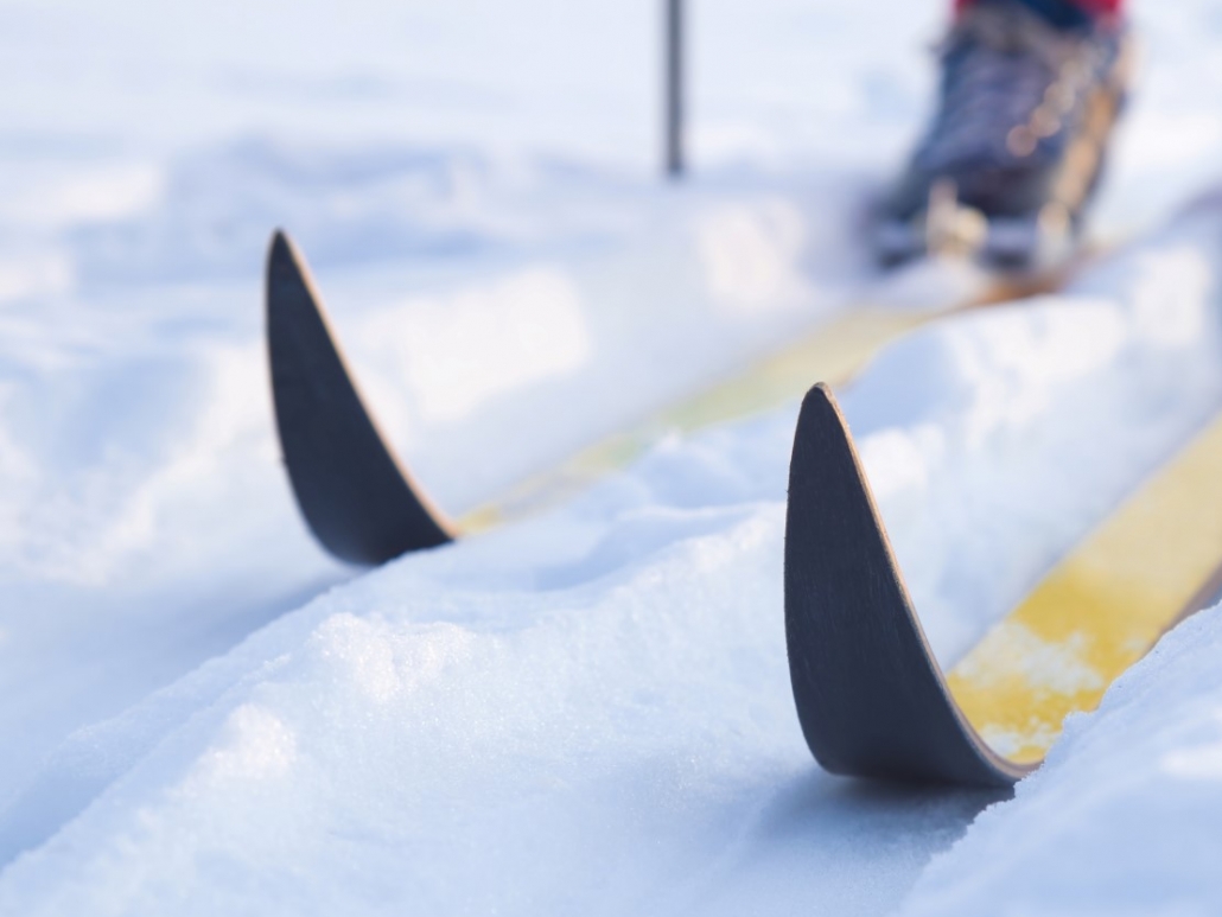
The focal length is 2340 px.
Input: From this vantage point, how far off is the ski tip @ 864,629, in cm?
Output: 69.9 centimetres
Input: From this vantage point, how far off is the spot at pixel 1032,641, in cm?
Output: 84.9 centimetres
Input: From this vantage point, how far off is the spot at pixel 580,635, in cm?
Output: 75.8 centimetres
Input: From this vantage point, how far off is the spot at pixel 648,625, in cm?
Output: 77.4 centimetres
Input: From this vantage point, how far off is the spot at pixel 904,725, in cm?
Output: 71.1 centimetres
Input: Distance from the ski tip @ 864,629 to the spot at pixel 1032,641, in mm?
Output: 163 millimetres
